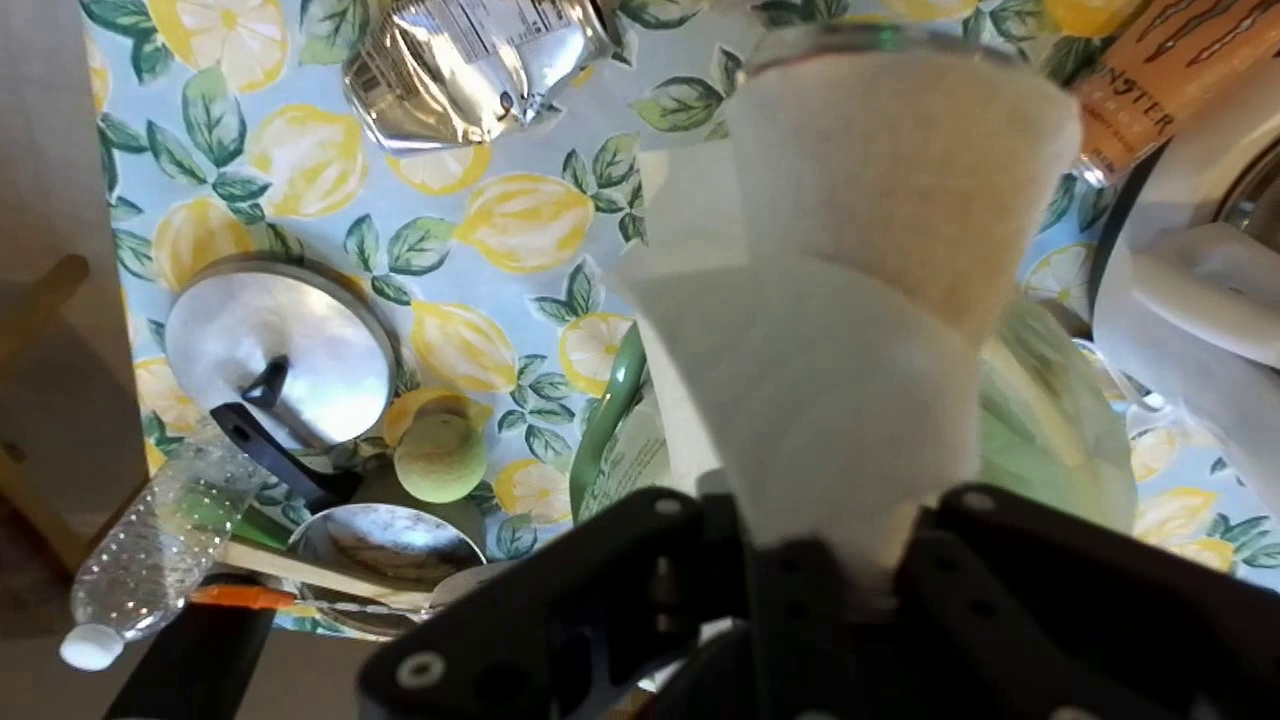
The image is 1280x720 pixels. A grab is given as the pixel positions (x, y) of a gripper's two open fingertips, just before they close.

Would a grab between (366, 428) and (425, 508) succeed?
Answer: No

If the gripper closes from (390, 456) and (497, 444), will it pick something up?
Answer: Yes

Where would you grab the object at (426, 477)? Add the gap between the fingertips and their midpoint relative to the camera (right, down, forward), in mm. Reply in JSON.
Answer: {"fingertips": [[387, 435], [499, 466]], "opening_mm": 87, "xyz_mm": [-154, 65, 560]}

